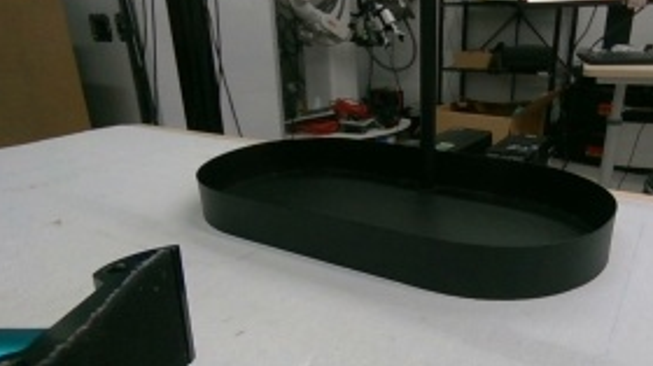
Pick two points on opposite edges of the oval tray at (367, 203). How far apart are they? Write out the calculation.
Physical span ~ 25.1 cm
Edge pixels: (202, 188), (610, 246)
Span in pixels = sqrt((610 - 202)**2 + (246 - 188)**2) = 412 px
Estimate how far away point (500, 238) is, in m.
0.32
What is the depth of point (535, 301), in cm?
25.3
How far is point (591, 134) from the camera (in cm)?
273.6
